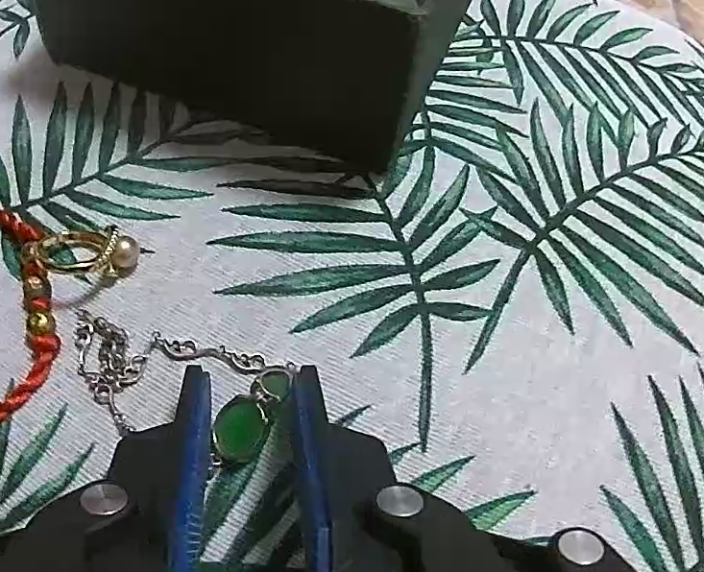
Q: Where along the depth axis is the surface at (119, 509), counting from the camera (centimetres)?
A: About 7.4 centimetres.
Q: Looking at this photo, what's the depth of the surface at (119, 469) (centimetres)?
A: It's 8.6 centimetres away.
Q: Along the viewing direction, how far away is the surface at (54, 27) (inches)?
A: 6.5 inches from the camera.
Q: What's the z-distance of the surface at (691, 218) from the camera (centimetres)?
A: 17.6 centimetres.
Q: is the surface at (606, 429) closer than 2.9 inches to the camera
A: no
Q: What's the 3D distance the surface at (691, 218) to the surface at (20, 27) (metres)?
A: About 0.257 metres, straight-line.
